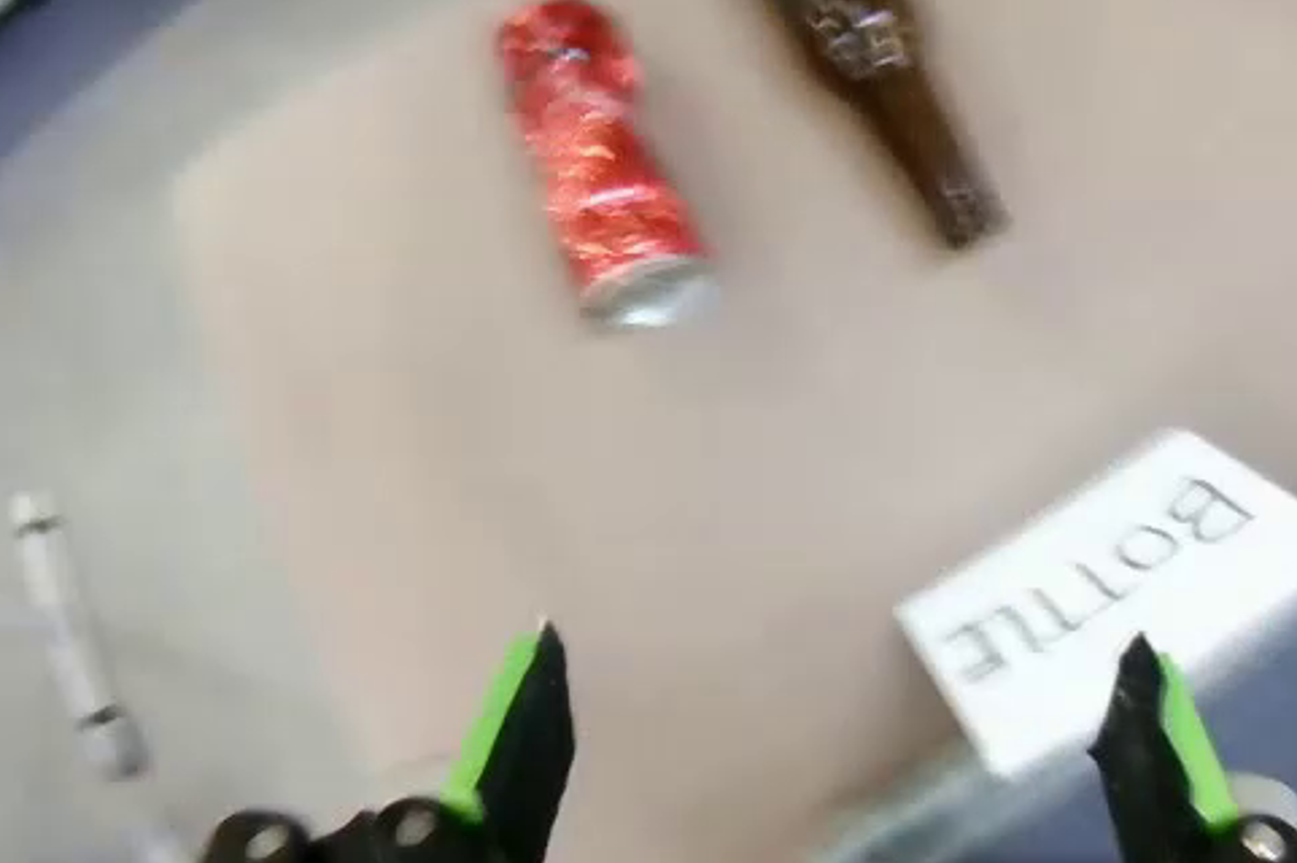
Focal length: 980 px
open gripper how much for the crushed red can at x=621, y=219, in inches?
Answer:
1.6 inches or so.
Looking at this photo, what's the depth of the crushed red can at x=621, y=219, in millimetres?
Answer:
Roughly 342 millimetres from the viewpoint.
